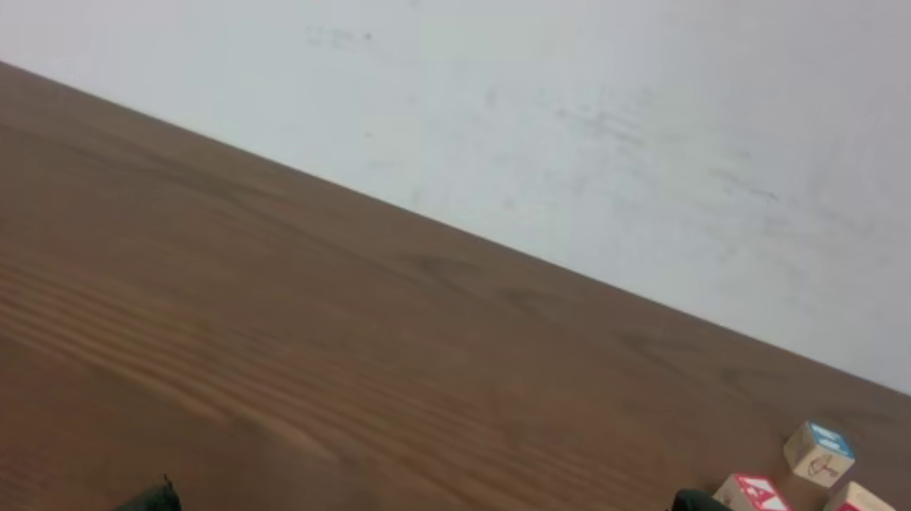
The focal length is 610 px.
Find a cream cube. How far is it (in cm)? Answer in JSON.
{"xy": [818, 452], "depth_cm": 42.8}
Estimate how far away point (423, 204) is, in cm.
60.5
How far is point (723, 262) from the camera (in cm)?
58.9
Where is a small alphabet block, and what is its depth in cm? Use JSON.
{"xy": [747, 493], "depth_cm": 35.6}
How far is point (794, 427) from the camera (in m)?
0.499
